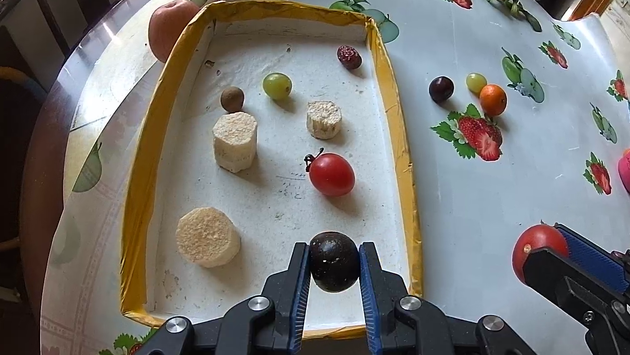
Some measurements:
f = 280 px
Which direction of camera yaw, left or right, would bring the green grape at (475, 83) closer to the middle of the image?
=> right
If a robot told to pick up whichever of the brown longan or the dark round plum is on the right grabbed the wrong one, which did it grab?
=> the brown longan
After rotating the image 180 degrees, does the dark round plum appear to the left of the small orange at (493, 99)?
=> no
If I tell someone to run a cable straight from the camera to one object, which needs more cable, the dark round plum or the small tomato at (331, 175)?
=> the small tomato
If you widened the canvas to add room next to the red date on the side away from the small orange at (493, 99), which edge would you extend, right or left?
=> left
Of left or right, which half of the picture contains the green grape at (475, 83)?
=> right
